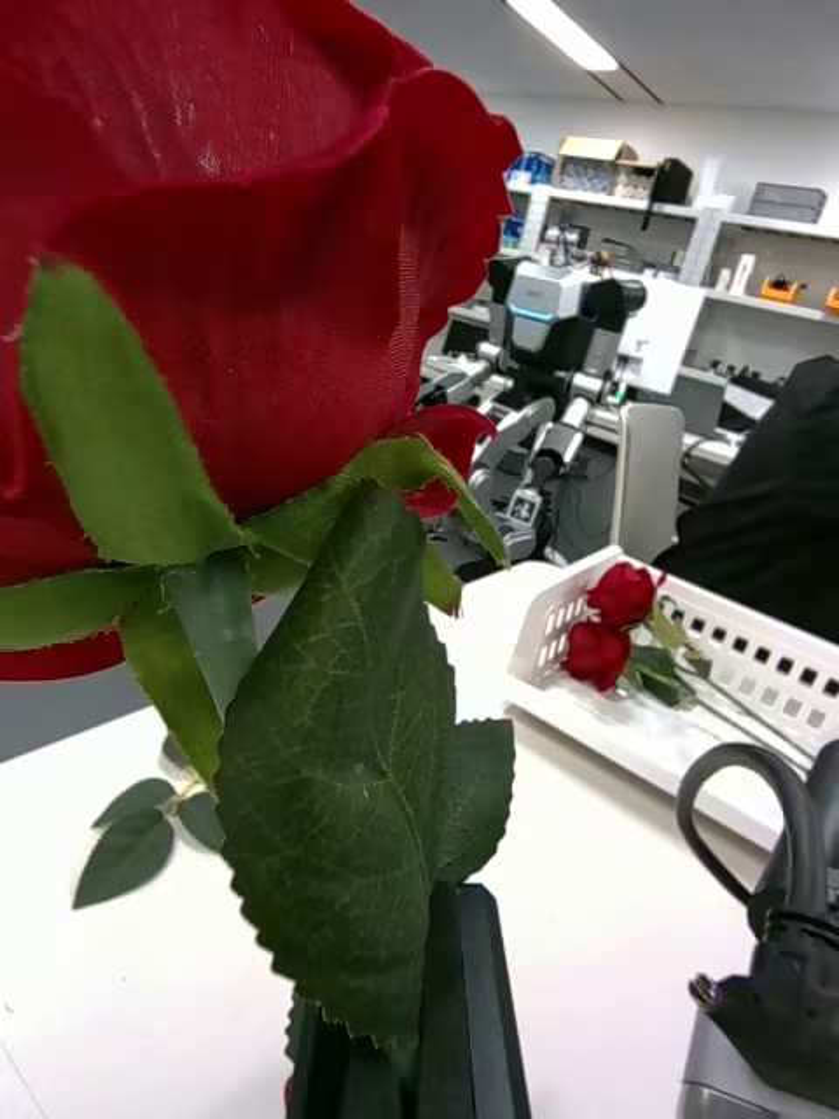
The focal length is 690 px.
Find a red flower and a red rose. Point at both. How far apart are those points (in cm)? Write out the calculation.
Red flower: at (621, 597), depth ≈ 72.3 cm
Red rose: at (598, 654), depth ≈ 72.7 cm
Difference in the image plane ≈ 6.6 cm
Depth difference = 72.7 − 72.3 = 0.4 cm
Total distance = √(difference in the image plane² + depth difference²) = √(6.6² + 0.4²) = 6.6 cm
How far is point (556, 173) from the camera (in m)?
5.152
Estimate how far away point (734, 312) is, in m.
4.583
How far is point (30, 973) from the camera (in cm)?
36.2
